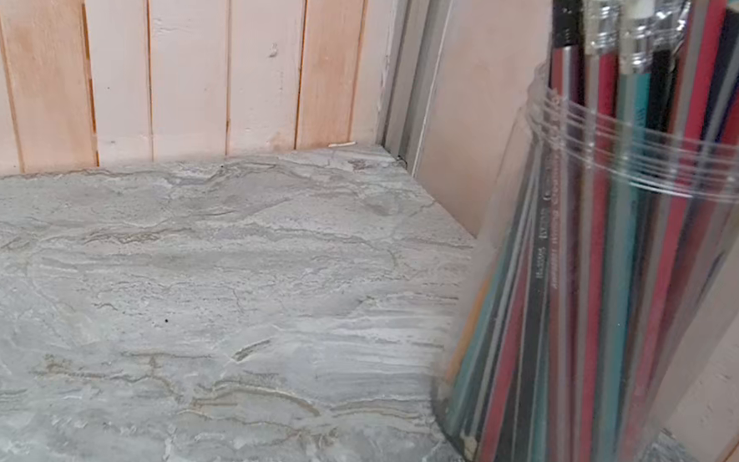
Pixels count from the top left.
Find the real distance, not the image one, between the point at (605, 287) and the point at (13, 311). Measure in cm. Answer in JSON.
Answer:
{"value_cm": 28.3}
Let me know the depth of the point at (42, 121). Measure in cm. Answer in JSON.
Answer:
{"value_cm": 42.3}
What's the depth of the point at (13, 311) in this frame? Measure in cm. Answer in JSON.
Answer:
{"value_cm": 27.9}
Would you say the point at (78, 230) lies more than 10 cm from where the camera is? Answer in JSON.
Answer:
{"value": true}
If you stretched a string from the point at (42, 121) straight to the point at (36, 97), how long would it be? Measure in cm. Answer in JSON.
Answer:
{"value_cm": 2.0}
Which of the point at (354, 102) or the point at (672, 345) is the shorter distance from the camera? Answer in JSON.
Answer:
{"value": "point at (672, 345)"}
